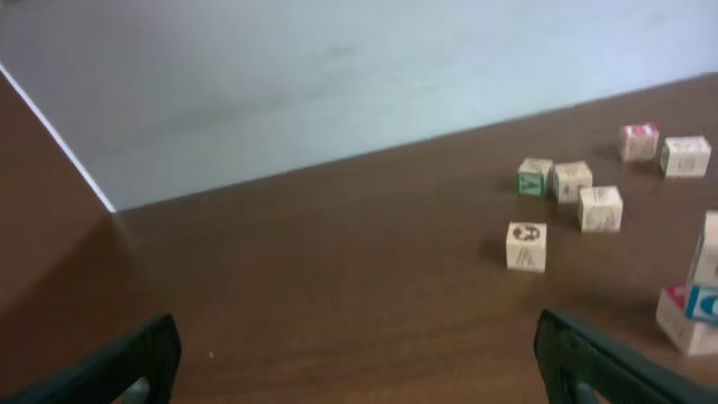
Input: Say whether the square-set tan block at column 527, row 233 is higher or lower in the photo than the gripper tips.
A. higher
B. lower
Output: A
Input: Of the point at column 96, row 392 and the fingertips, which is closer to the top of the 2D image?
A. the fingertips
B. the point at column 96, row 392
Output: A
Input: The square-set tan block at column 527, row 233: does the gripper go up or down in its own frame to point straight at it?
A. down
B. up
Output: A
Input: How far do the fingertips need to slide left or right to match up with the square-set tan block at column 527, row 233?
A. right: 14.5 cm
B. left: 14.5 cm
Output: A
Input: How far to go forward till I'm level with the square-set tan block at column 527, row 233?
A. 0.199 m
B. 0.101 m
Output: A
